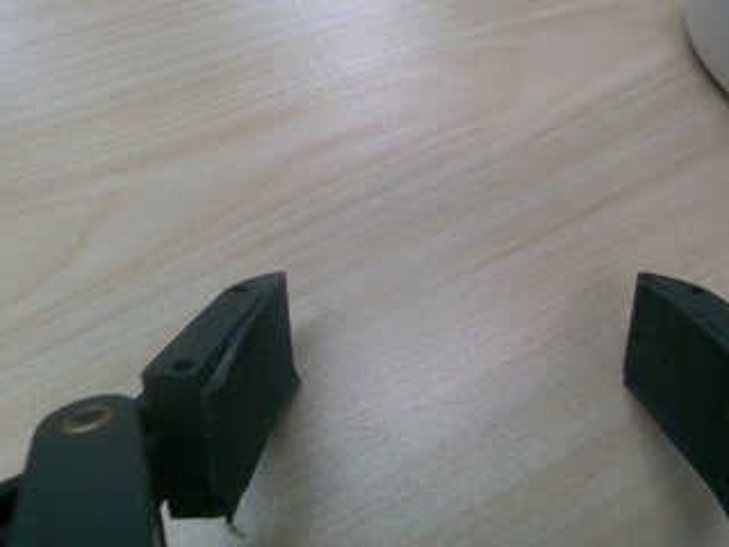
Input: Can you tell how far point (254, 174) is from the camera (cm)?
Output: 16.0 centimetres, roughly.
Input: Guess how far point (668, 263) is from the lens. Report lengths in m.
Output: I'd estimate 0.134 metres.
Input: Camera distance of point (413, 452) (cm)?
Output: About 11.6 centimetres.
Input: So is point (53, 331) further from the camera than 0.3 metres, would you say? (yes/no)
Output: No
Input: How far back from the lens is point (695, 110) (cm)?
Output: 16.1 centimetres.
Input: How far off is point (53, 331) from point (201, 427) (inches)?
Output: Roughly 3.7 inches.
